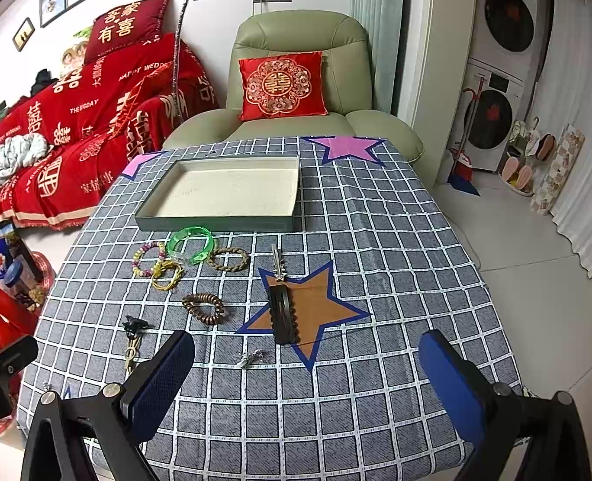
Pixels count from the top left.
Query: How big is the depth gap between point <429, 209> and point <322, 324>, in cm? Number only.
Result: 16.3
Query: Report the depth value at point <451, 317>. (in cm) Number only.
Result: 30.7
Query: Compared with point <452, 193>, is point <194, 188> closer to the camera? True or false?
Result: True.
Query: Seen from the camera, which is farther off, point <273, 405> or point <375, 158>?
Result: point <375, 158>
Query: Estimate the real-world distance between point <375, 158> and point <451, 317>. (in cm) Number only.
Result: 44.5
